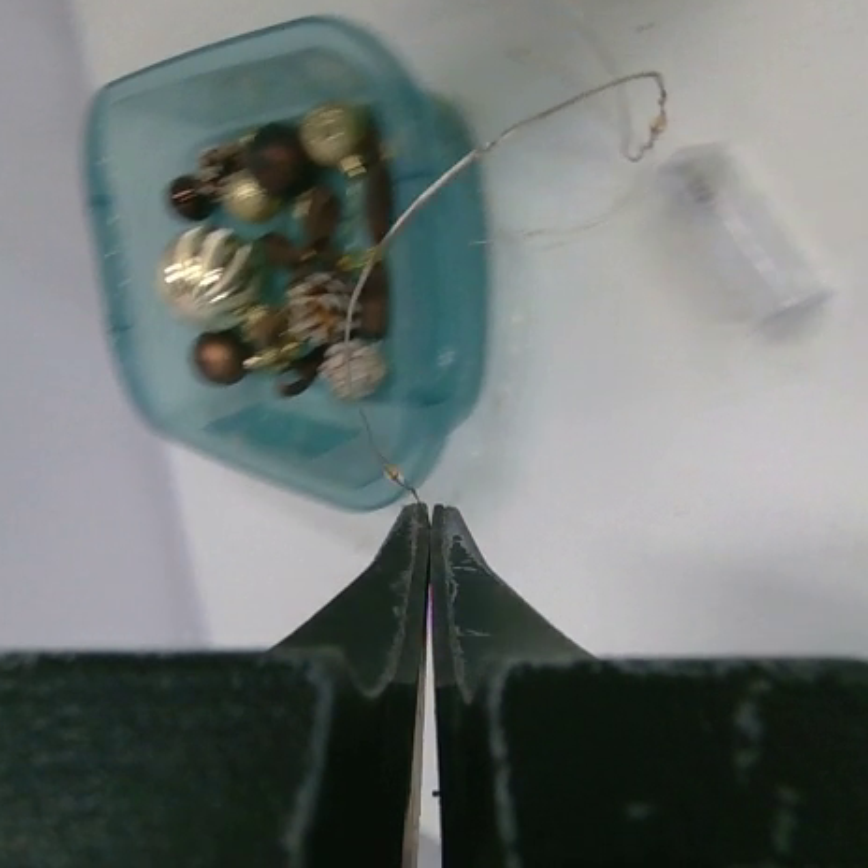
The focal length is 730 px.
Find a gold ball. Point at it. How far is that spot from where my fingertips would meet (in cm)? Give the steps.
Where the fingertips would meet: pixel (431, 511), depth ~ 14.9 cm
Gold ball: pixel (244, 199), depth ~ 49.5 cm
Forward = object depth - fingertip depth = 49.5 - 14.9 = 34.6 cm
Right of the fingertips ~ -13.1 cm
Down from the fingertips ~ -17.1 cm
Straight-line distance = sqrt(forward**2 + right**2 + down**2) = sqrt(34.6**2 + (-13.1)**2 + (-17.1)**2) = 40.8 cm
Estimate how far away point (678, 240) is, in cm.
32.6
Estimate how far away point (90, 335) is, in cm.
72.3
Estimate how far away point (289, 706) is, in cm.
3.3
